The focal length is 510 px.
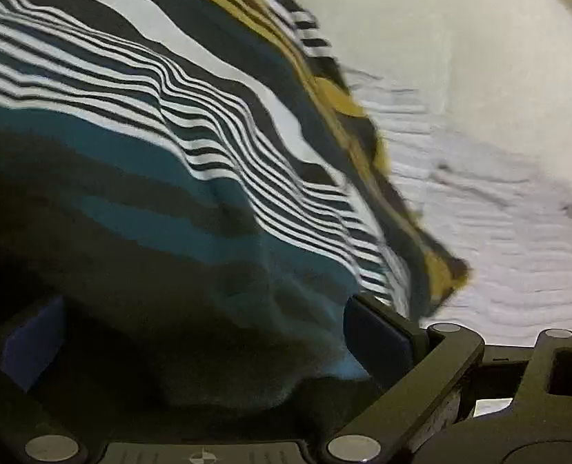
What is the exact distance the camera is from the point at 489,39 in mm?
510

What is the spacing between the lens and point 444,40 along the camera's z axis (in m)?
0.489

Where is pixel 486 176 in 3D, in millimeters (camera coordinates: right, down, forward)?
(238, -60, 577)

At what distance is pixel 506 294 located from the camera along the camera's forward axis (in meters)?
0.534

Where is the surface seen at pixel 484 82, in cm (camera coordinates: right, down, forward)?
(23.2, -16.2, 54.3)

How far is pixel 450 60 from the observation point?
508 millimetres

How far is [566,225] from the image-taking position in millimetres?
710

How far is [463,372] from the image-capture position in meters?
0.082

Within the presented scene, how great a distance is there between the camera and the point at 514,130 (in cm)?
60.7

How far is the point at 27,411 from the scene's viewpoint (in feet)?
0.206

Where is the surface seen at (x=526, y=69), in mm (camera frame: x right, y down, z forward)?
(298, -183, 556)

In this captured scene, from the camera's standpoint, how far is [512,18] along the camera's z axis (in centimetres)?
50.6
